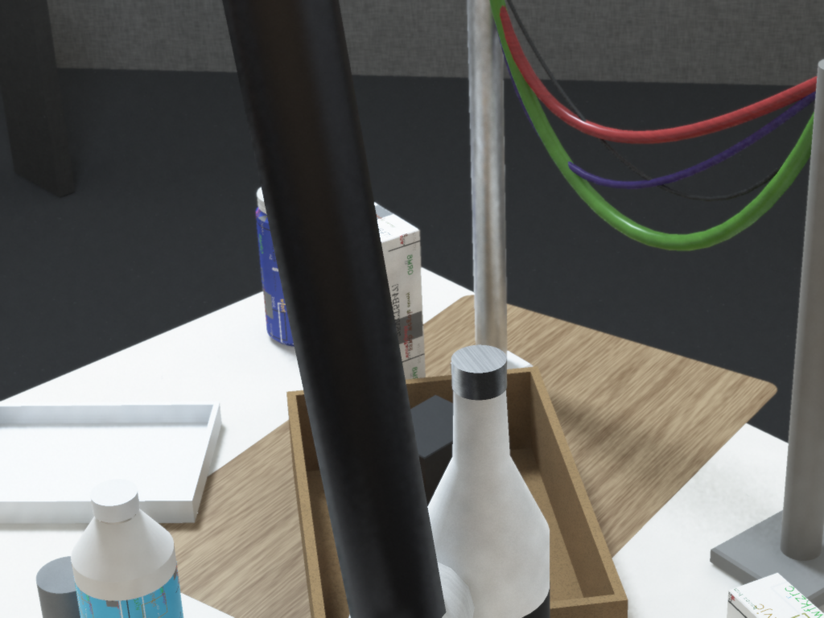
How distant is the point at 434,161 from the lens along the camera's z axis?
383.7cm

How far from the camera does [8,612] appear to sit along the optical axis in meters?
1.223

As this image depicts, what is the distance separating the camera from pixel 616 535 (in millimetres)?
1275

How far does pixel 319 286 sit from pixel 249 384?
708 mm

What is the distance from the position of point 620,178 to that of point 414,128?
0.556m

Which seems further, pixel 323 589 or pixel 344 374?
pixel 323 589

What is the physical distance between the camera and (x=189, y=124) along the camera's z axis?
4089 millimetres

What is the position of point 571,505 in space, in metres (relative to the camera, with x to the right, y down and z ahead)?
(0.114, 0.141, 1.219)

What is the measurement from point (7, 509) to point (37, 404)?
0.467 ft

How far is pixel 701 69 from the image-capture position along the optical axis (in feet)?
13.705

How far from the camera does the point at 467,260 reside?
11.151 feet

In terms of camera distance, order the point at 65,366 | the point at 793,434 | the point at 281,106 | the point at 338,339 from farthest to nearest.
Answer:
the point at 65,366
the point at 793,434
the point at 338,339
the point at 281,106

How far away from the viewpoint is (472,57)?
1.335 metres

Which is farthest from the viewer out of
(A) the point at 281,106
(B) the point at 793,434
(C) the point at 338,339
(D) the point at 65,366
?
(D) the point at 65,366

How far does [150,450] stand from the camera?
1398 mm

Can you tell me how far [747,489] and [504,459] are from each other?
441mm

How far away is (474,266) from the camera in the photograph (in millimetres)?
1429

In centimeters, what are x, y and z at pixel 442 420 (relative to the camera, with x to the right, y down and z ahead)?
(2.3, 8.3, 127.2)

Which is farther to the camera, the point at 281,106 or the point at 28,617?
the point at 28,617

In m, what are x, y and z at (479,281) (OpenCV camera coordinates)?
(0.057, -0.023, 1.428)

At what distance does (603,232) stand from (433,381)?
2.192 metres

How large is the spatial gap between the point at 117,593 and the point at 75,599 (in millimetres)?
96

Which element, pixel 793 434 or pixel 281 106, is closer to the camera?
pixel 281 106
